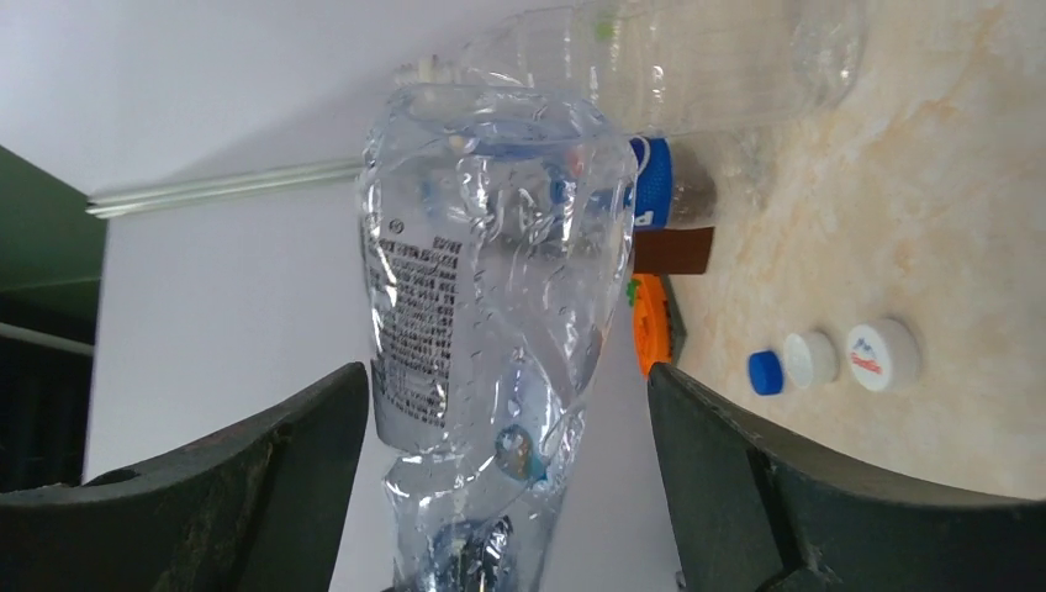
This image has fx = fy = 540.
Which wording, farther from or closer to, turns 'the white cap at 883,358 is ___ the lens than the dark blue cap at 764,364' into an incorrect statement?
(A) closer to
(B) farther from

B

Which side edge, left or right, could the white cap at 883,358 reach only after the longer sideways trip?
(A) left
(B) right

A

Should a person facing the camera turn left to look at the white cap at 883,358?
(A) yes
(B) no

A

